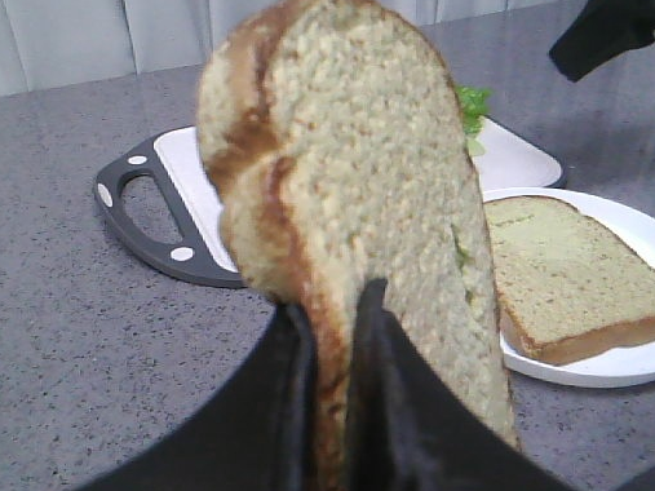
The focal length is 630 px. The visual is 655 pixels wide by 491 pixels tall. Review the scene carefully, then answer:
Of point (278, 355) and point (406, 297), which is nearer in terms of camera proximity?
point (278, 355)

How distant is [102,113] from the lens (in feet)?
2.086

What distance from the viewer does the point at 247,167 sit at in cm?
11.4

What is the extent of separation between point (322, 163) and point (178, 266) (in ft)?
1.037

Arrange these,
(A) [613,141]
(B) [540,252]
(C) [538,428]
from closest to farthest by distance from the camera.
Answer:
(C) [538,428]
(B) [540,252]
(A) [613,141]

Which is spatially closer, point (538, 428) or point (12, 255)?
point (538, 428)

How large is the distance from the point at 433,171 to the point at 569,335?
0.225 metres

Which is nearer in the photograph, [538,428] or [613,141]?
[538,428]

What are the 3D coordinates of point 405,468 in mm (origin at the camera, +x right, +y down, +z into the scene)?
(9, 24, 72)

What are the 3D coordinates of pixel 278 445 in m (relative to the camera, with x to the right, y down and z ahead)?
(-0.005, 0.022, 0.073)

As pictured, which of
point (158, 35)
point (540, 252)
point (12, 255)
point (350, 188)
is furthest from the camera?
point (158, 35)

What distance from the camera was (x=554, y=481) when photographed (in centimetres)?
6.9

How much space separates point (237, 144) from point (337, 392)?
47 mm

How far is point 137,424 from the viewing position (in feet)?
1.082

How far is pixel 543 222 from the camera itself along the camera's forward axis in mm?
427

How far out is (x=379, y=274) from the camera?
127mm

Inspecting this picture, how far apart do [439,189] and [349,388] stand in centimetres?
6.3

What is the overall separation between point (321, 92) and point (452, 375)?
0.071m

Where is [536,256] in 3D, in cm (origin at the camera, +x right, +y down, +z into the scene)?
(13.1, 0.7, 39.7)

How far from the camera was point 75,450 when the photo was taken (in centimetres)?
31.9

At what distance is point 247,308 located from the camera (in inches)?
15.64

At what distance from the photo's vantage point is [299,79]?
120 mm

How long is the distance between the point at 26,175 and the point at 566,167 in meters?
0.450
